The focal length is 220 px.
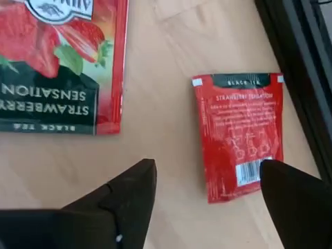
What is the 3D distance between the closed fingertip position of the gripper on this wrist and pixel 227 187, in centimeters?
2.8

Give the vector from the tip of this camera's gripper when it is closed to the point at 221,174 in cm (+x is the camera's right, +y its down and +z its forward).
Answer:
(1.1, 0.9, 1.7)

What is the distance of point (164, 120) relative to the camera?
0.123 m

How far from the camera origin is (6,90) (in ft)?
0.329

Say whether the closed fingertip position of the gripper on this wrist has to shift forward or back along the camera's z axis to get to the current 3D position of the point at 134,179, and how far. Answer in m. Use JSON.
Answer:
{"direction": "back", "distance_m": 0.029}

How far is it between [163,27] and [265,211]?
5.17 inches

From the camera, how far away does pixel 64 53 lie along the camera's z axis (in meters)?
0.106

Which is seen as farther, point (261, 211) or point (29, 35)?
point (261, 211)

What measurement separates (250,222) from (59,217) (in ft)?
0.442

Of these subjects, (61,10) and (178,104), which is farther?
(178,104)

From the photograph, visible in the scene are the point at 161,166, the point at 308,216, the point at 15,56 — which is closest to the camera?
the point at 308,216

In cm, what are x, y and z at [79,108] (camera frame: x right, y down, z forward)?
(-4.0, -0.7, 10.9)

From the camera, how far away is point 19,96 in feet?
0.334

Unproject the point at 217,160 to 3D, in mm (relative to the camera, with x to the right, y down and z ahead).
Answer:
(29, 21, 125)

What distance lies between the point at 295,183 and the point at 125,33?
0.333ft

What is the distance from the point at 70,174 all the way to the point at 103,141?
0.87 inches

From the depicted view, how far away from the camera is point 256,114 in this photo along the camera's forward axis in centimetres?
13.4

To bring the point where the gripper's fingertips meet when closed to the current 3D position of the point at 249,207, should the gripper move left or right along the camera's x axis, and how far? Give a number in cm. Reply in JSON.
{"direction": "right", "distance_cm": 3.3}

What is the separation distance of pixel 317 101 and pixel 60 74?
14.7 centimetres

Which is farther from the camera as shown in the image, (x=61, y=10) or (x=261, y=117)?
(x=261, y=117)

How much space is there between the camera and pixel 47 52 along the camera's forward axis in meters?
0.103

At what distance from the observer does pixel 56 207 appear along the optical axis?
111 mm

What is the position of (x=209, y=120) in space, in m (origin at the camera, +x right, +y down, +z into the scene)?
(0.025, -0.002, 0.126)

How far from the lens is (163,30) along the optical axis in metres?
0.121

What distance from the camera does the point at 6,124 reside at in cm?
10.1

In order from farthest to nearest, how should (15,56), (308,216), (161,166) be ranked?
(161,166), (15,56), (308,216)

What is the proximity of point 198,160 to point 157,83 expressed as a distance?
50 millimetres
